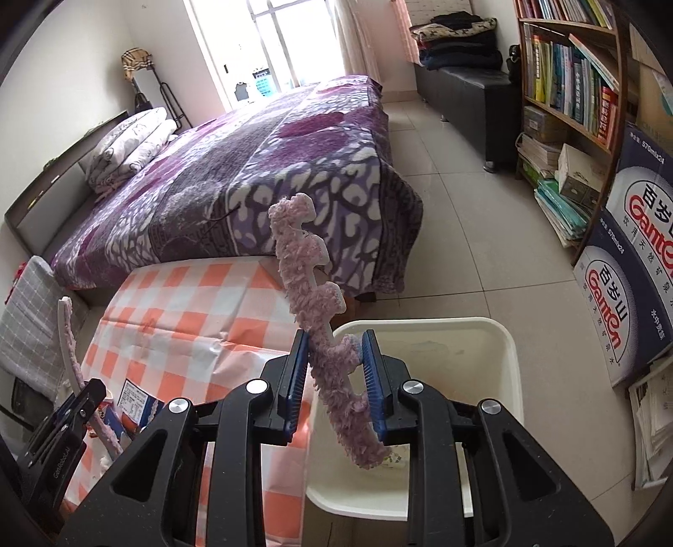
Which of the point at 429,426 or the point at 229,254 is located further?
the point at 229,254

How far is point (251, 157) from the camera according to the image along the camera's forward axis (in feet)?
1.75

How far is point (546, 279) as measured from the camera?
530 millimetres

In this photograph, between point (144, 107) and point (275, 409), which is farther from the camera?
point (144, 107)

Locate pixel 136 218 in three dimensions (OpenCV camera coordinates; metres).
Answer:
(-0.564, -0.158, 0.556)

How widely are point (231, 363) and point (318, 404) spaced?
0.13m

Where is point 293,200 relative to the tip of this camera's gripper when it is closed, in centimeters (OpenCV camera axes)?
(-2.7, -8.1, 1.9)

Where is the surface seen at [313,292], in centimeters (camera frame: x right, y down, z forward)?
(-1.2, 0.9, 12.8)

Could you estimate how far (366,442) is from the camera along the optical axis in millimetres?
105

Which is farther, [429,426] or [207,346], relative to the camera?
[207,346]

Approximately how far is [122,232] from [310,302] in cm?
75.0

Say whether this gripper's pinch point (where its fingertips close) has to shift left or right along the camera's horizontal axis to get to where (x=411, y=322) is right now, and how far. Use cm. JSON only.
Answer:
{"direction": "right", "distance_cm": 8.4}

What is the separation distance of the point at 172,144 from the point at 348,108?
150.0 centimetres

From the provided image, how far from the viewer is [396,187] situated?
413 mm

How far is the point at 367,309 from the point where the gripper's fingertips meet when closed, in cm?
49.7

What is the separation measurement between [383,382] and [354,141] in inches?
18.66

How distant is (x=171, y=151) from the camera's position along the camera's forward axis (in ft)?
3.92

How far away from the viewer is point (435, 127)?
50.72 inches

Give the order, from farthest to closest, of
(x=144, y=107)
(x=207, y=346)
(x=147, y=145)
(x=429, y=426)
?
(x=144, y=107) → (x=147, y=145) → (x=207, y=346) → (x=429, y=426)

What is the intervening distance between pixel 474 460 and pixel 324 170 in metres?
0.41

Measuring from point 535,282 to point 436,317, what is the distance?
30.3 cm

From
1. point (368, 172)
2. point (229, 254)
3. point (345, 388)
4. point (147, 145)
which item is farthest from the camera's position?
point (147, 145)

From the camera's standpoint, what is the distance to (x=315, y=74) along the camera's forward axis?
181.3 cm

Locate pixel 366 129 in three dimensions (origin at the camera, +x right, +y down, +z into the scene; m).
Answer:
(0.065, -0.321, 0.509)

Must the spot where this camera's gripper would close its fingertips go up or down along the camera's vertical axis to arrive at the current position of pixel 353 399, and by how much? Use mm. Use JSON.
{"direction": "down", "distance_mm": 22}

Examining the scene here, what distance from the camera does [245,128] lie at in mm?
785

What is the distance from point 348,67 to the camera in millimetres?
1588
